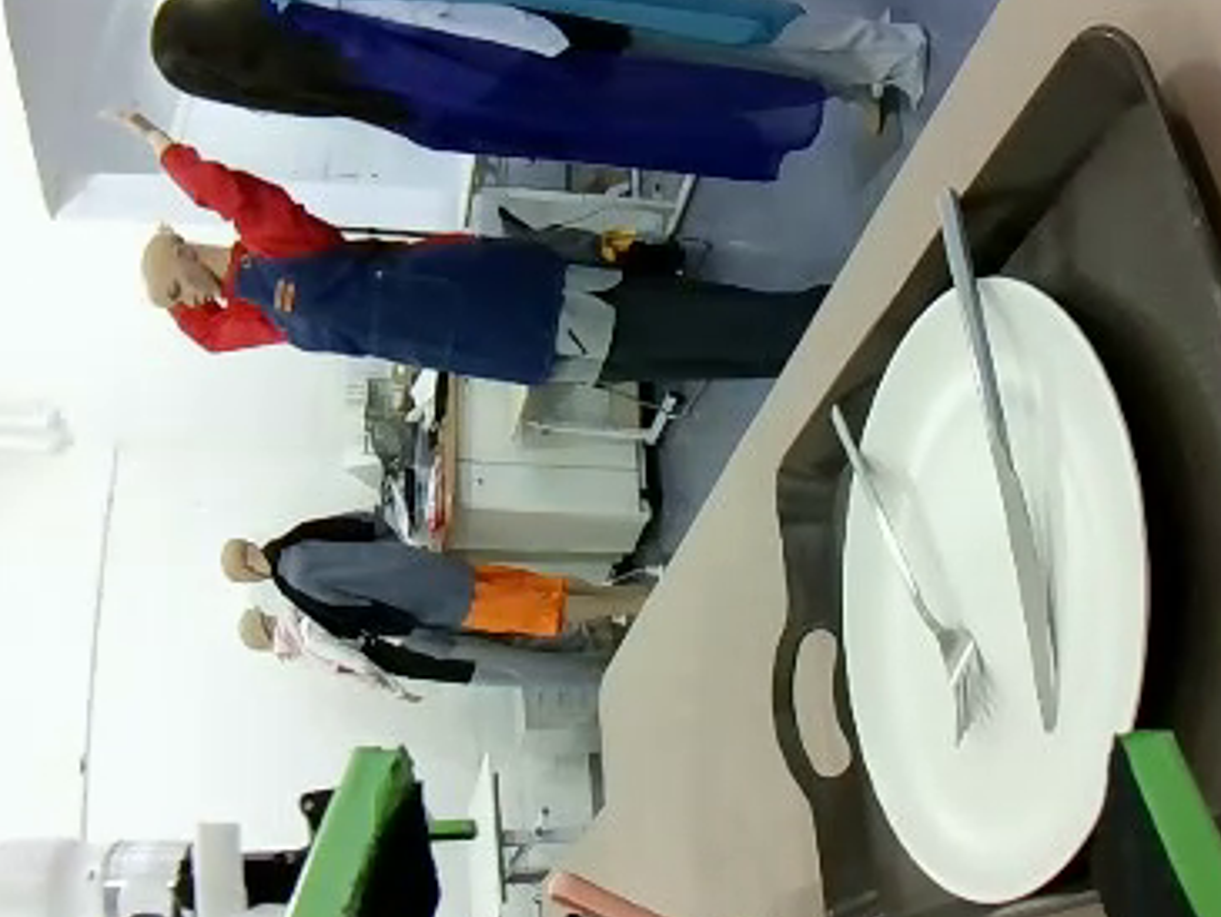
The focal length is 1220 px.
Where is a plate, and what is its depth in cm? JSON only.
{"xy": [1001, 584], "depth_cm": 49.5}
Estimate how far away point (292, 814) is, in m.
4.567
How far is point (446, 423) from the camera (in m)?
4.524
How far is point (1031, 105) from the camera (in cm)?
44.5
